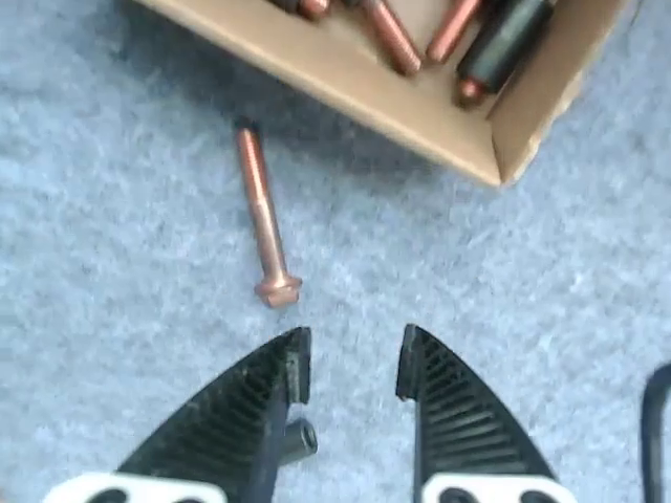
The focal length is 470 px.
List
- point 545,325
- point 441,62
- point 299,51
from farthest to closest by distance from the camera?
point 545,325 > point 441,62 > point 299,51

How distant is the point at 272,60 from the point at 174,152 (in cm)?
7.8

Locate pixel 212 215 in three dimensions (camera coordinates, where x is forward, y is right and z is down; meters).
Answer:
(0.197, -0.056, -0.015)

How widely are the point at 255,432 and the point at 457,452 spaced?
0.037 meters

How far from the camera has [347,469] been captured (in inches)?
9.41

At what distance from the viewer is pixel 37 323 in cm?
21.3

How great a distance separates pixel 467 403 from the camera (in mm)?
97

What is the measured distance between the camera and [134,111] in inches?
7.24

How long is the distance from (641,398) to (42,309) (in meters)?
0.279

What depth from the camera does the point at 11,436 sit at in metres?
0.233

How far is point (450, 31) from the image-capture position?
0.165 m

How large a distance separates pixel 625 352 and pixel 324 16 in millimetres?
194

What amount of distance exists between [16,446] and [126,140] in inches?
6.64

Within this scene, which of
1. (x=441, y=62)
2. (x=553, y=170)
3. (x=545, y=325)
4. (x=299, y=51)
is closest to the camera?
(x=299, y=51)

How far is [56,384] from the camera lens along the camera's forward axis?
223 millimetres

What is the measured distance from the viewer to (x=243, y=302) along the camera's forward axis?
20.9cm

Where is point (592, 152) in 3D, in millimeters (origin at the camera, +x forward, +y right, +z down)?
(188, 97, -40)

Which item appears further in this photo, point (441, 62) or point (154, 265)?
point (154, 265)

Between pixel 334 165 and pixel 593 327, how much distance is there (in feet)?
0.447

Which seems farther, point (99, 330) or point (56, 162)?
point (99, 330)

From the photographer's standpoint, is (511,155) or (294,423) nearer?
(511,155)

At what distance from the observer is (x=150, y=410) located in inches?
8.96

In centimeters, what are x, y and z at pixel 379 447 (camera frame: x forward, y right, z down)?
(23.5, 1.6, 9.7)
